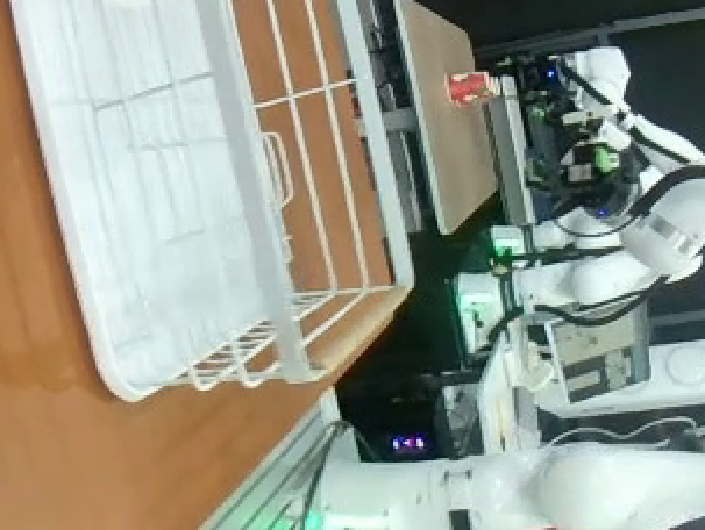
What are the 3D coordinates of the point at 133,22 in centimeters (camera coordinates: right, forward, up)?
(-16.7, 62.5, 19.2)

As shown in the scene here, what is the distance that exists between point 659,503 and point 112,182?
707 millimetres

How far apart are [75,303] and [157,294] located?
94 millimetres

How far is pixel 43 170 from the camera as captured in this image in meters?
0.50

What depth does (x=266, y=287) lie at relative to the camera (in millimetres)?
469

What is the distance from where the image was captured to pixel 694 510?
899 millimetres

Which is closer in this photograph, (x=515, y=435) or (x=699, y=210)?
(x=699, y=210)

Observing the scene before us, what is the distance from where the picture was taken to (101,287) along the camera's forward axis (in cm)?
52.6

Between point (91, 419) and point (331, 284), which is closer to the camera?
point (91, 419)

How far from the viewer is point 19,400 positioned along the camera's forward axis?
443 mm

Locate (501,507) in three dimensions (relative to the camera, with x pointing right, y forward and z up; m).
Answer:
(0.187, 1.003, -0.298)

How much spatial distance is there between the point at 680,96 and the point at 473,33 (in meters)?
1.29

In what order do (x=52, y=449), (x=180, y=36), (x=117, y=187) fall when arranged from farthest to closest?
(x=180, y=36) → (x=117, y=187) → (x=52, y=449)

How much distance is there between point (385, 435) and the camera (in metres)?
2.98

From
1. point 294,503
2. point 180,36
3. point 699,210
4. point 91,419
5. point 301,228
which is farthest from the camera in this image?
point 699,210

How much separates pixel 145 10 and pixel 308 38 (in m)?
0.42

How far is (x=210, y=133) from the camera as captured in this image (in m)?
0.72

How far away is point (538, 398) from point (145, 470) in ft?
8.73

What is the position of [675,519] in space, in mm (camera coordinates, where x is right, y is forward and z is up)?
(379, 899, -288)

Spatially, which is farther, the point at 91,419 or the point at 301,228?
the point at 301,228

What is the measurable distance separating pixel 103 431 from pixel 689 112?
15.115ft

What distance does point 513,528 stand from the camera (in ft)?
3.28

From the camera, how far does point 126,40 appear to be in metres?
0.61
